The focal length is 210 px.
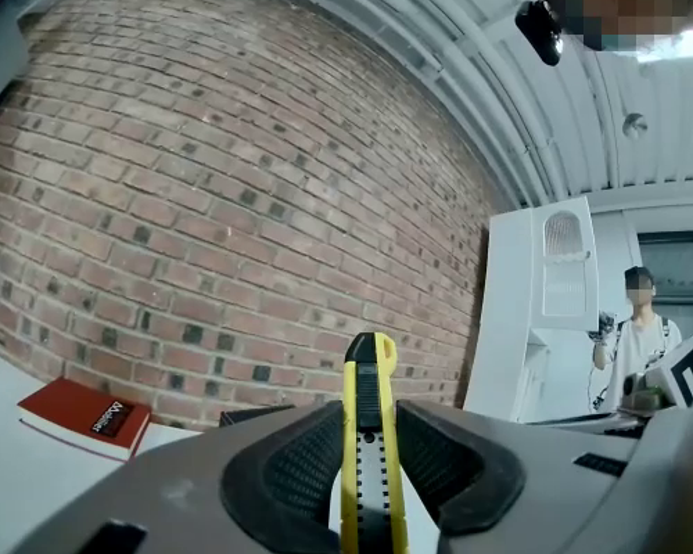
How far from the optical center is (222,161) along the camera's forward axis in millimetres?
455

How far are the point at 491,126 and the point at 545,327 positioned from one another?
4.189 ft

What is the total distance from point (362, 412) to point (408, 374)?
70.5cm

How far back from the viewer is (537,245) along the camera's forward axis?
791 millimetres

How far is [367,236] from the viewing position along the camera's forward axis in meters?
0.66

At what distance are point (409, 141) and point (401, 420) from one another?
3.338 ft

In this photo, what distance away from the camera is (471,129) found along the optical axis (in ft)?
3.79

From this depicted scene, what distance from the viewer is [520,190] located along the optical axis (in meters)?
1.45

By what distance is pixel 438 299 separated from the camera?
829mm

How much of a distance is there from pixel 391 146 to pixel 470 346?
3.391 feet

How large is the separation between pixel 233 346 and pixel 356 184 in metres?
0.58

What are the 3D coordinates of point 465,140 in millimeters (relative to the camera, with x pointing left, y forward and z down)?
(-743, 1129, -910)

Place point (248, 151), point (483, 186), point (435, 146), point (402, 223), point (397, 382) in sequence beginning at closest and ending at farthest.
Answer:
1. point (248, 151)
2. point (397, 382)
3. point (402, 223)
4. point (435, 146)
5. point (483, 186)

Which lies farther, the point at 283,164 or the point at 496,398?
the point at 496,398

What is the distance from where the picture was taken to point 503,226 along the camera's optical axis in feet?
3.17

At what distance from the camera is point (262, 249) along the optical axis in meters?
0.50

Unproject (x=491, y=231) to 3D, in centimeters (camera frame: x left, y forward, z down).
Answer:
(-80.3, 101.7, -27.1)

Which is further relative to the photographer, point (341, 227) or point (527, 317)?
point (527, 317)

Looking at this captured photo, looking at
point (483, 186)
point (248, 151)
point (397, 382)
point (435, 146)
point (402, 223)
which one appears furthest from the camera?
point (483, 186)

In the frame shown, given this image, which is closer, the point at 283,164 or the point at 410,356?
the point at 283,164

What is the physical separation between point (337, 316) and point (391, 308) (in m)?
0.21

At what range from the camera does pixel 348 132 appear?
0.66m

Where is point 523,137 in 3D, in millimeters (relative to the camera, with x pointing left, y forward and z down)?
(-1166, 1021, -996)
